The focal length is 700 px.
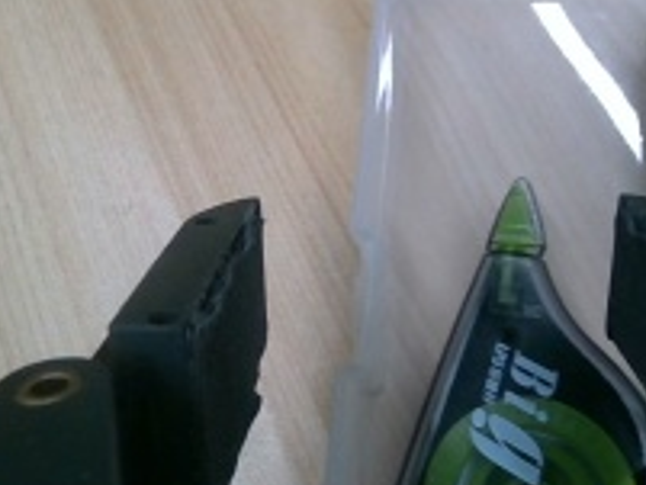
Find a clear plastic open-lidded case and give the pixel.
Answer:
(409, 56)

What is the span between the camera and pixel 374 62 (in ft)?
0.478

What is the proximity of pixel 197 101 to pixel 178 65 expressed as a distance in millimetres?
11

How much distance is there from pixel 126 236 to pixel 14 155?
34mm

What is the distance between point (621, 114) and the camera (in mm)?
132

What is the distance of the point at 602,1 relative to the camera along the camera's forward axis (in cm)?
14.0

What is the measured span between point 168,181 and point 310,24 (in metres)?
0.046

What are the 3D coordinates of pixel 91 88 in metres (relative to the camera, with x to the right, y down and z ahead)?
(-0.051, -0.034, 0.158)

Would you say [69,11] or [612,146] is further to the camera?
[69,11]

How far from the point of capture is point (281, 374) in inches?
5.12

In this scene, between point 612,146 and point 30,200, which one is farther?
point 30,200

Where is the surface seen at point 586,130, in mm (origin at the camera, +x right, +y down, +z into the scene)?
(52, -22, 132)

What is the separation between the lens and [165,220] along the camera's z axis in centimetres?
14.4

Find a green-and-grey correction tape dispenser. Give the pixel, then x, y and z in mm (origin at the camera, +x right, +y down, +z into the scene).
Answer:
(515, 454), at (23, 26, 84)

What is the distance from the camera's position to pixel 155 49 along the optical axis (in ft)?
0.516

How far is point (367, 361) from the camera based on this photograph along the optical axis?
0.418 ft

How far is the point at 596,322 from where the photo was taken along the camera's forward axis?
0.389 feet
